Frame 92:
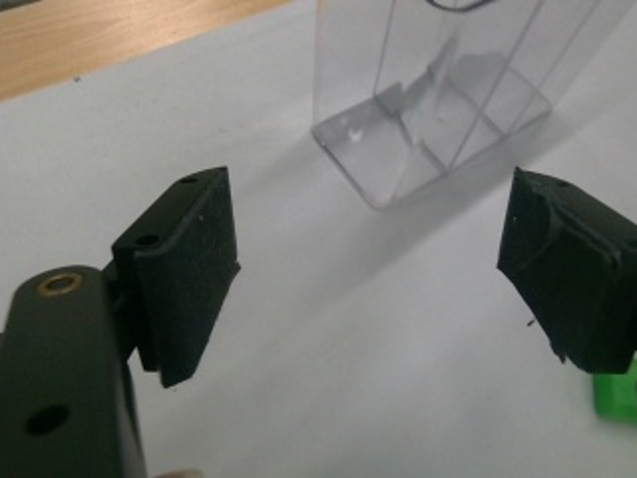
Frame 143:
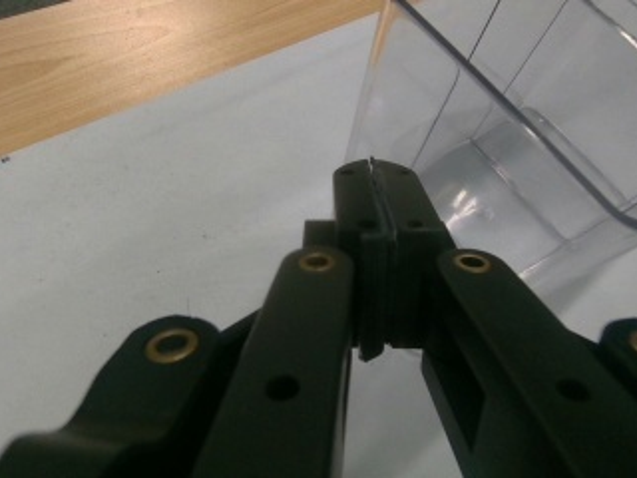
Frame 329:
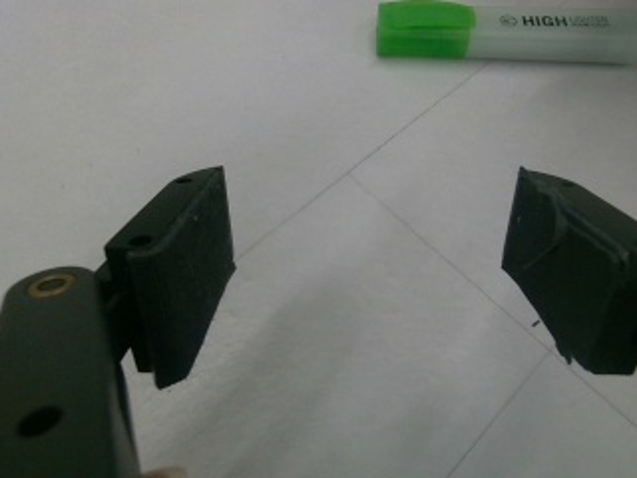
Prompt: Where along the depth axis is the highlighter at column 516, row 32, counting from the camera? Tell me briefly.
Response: Around 17.8 cm.

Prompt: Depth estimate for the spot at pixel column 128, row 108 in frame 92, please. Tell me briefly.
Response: Roughly 21.6 cm.

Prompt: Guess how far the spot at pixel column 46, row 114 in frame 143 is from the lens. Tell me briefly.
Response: About 19.5 cm from the camera.

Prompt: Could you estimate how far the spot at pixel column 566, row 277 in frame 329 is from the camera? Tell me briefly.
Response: Roughly 8.6 cm from the viewpoint.

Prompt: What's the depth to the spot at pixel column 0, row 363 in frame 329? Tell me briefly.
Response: About 6.0 cm from the camera.

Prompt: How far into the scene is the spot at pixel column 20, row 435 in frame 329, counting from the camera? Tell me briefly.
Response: About 5.2 cm.

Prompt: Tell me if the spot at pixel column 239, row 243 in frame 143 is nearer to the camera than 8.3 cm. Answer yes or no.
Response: No

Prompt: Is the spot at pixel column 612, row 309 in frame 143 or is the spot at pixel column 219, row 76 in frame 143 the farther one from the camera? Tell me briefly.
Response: The spot at pixel column 219, row 76 in frame 143 is deeper.

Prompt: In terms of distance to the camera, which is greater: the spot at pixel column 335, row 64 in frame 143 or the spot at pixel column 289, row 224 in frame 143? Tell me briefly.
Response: Probably the spot at pixel column 335, row 64 in frame 143.

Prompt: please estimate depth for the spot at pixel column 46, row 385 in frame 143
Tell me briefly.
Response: Around 13.3 cm.

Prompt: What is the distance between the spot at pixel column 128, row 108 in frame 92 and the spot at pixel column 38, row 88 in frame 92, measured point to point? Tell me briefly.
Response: 6.7 cm

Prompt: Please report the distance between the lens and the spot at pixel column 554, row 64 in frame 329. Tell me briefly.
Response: Roughly 18.8 cm from the viewpoint.

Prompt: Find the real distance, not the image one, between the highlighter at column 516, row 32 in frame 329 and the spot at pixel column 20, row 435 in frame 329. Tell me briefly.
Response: That's roughly 20.5 cm.

